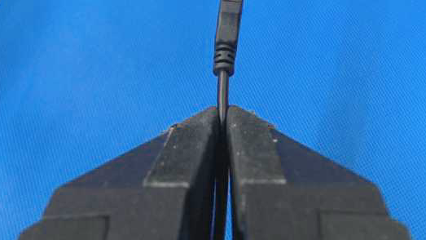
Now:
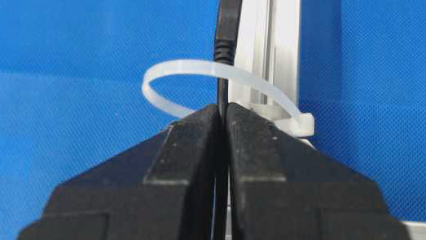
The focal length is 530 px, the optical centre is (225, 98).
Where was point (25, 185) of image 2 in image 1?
out of view
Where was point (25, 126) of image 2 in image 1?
out of view
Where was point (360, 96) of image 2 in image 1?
out of view
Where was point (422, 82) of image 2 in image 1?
out of view
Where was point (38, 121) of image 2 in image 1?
out of view
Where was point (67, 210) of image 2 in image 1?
on the gripper
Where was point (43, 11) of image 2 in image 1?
out of view
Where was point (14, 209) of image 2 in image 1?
out of view
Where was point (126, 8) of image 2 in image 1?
out of view
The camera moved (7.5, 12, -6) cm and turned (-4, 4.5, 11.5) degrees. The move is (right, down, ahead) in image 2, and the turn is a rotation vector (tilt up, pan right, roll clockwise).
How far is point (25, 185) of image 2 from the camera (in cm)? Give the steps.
In image 1: out of view, so can't triangulate
Depth ~ 22.8 cm
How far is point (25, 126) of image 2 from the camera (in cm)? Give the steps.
In image 1: out of view, so can't triangulate
Depth ~ 24.0 cm
